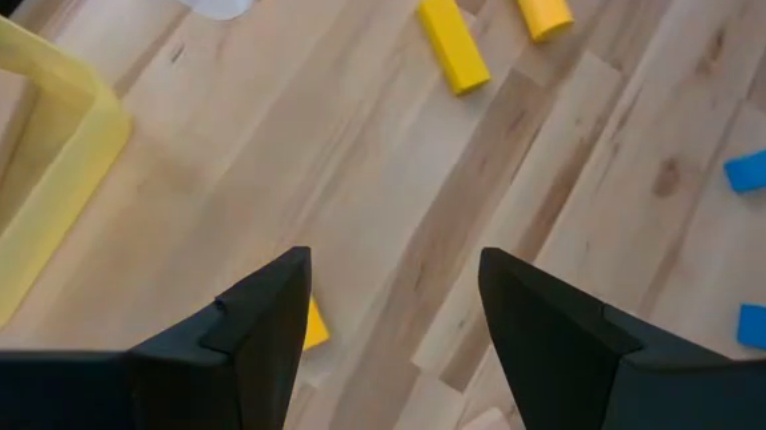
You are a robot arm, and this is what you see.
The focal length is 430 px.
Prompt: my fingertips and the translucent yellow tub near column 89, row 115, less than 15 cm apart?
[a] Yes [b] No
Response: b

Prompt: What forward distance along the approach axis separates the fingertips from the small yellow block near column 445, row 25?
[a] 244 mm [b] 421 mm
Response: a

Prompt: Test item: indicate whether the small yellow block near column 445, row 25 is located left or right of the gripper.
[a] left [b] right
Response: b

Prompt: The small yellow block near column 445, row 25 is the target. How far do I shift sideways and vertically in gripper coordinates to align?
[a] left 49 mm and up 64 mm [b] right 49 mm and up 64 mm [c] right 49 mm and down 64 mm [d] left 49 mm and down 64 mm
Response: b

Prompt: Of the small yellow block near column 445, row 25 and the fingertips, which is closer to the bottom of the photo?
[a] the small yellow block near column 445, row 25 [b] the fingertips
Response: b

